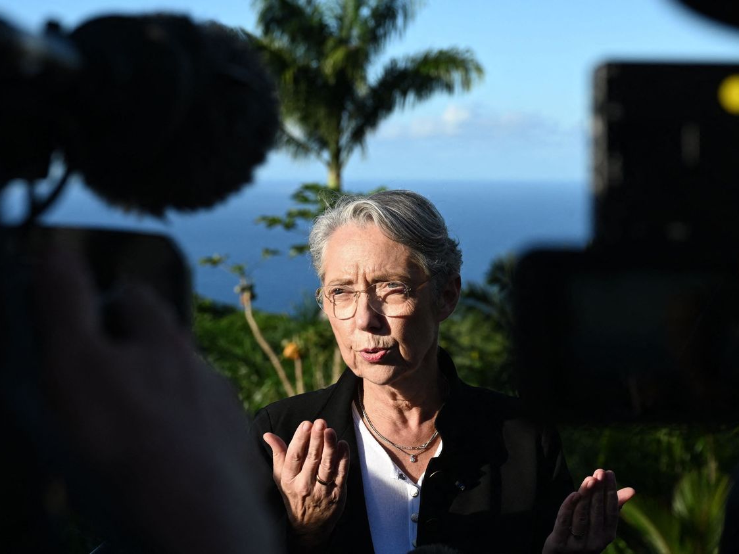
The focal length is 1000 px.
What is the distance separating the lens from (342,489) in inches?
101

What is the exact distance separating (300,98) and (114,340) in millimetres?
12270

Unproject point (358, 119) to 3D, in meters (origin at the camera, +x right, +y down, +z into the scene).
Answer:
(-0.15, -2.21, 14.02)

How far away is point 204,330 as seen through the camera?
9.87 m

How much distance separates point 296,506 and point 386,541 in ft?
1.25

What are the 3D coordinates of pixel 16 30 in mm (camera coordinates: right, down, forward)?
(-282, -197, 791)

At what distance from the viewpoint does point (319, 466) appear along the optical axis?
2522 millimetres

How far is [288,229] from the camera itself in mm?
7085

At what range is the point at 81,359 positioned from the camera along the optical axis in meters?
0.77

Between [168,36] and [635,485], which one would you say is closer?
[168,36]

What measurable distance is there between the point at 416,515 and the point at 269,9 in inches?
405

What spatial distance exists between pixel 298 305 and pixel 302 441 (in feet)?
20.3

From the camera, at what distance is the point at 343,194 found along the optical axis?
3417 millimetres

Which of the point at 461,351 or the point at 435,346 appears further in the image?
the point at 461,351

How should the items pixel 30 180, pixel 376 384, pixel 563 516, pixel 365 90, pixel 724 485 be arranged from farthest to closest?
pixel 365 90 → pixel 724 485 → pixel 376 384 → pixel 563 516 → pixel 30 180

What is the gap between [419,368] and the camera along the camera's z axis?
308 centimetres

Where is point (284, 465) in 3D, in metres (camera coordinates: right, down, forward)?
(-0.22, 0.48, 2.55)

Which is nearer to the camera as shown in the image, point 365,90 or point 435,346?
point 435,346

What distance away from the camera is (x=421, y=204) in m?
3.10

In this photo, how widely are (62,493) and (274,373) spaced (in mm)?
7054

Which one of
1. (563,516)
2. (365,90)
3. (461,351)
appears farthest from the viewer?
(365,90)

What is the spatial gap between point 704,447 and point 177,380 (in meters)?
4.75

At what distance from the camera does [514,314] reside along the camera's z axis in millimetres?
1110
